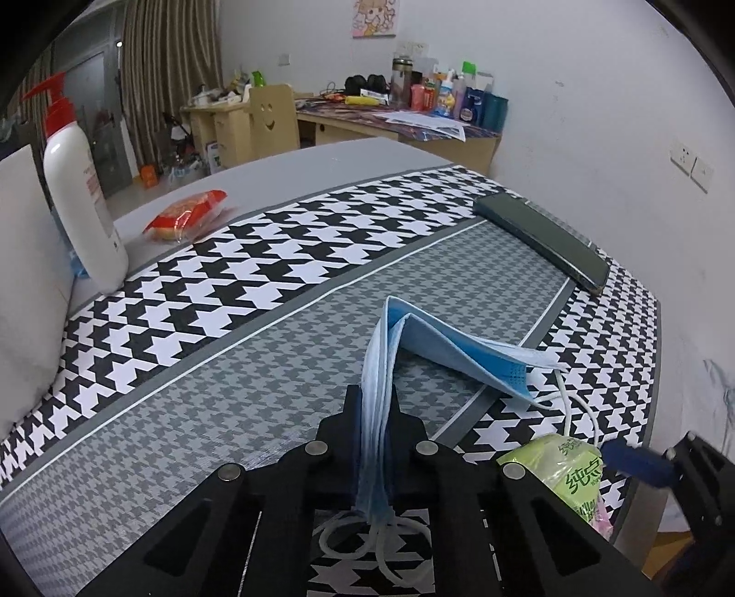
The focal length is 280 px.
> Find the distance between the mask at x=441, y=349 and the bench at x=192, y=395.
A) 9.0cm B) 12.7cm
B
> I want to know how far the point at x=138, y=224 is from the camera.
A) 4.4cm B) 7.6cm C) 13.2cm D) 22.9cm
D
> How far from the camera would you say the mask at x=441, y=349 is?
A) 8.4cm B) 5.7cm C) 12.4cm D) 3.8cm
C
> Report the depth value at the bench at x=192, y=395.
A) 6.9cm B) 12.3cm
B
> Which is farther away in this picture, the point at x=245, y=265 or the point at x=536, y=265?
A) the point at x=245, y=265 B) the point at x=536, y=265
B
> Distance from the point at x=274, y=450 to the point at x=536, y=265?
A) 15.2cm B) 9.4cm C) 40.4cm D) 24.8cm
D
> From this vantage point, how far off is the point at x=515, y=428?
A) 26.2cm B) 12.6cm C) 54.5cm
B
